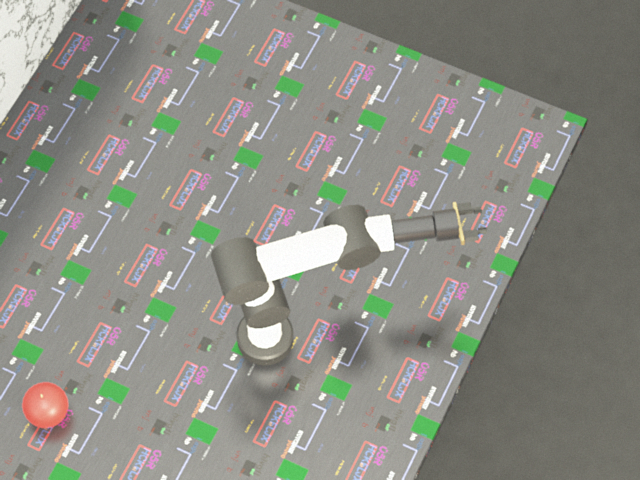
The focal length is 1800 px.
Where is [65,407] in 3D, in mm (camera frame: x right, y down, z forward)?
(-459, 302, 3242)

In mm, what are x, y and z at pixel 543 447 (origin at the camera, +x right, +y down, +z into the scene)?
(483, 449, 3887)

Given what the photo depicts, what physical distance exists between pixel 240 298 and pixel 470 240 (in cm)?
42.3

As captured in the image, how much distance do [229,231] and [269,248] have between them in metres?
0.387

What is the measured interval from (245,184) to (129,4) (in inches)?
19.39

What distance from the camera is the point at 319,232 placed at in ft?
10.281

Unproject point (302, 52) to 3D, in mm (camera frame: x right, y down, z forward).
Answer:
(-35, -380, 3644)

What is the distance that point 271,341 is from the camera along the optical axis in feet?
10.787

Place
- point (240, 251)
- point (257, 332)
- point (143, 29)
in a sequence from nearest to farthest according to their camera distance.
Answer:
point (240, 251) < point (257, 332) < point (143, 29)

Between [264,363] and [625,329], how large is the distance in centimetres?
105.2

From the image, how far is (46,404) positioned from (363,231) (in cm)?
64.8

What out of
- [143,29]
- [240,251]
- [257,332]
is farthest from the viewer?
[143,29]

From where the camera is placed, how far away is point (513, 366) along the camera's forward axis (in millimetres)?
3976

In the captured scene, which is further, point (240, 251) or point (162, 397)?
point (162, 397)

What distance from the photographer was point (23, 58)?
11.654 feet

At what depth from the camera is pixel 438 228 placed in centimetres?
315.8

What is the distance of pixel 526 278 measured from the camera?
160.44 inches

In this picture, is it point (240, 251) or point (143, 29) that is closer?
point (240, 251)

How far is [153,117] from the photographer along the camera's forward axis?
140.80 inches

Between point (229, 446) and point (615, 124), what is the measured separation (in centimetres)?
147.6

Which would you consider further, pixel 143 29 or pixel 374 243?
pixel 143 29

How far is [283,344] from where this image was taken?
3.308m

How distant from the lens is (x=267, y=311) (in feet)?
10.302
